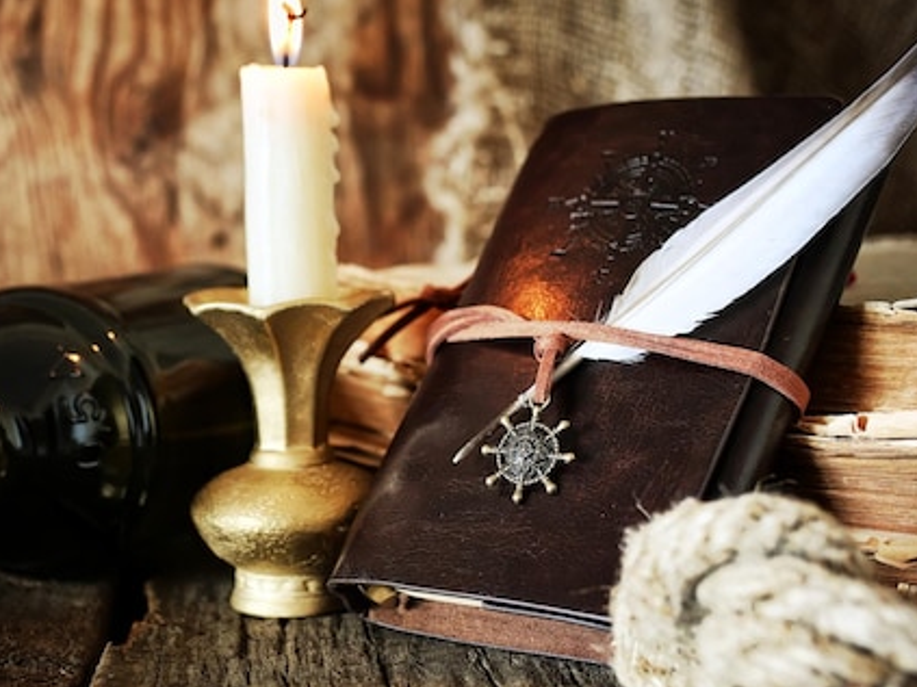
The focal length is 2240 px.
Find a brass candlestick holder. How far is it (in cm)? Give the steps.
Location: (289, 449)
Edge pixels: (280, 618), (293, 302)
Apparent span = √((293 − 280)² + (618 − 302)²) = 316 px
Physical span ≈ 10.6 cm
Depth = focal length × physical span / apparent span = 2240 × 10.6 / 316 = 75.1 cm
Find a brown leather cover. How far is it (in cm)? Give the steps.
Location: (605, 402)
Edge pixels: (436, 631), (766, 98)
Apparent span = √((766 − 436)² + (631 − 98)²) = 627 px
Physical span ≈ 20.0 cm
Depth = focal length × physical span / apparent span = 2240 × 20.0 / 627 = 71.5 cm
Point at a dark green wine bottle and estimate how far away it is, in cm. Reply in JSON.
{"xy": [22, 423], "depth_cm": 77.4}
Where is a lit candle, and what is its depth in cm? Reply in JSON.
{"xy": [289, 165], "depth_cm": 74.1}
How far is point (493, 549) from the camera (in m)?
0.697
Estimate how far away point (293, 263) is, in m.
0.741
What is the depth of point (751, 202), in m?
0.710
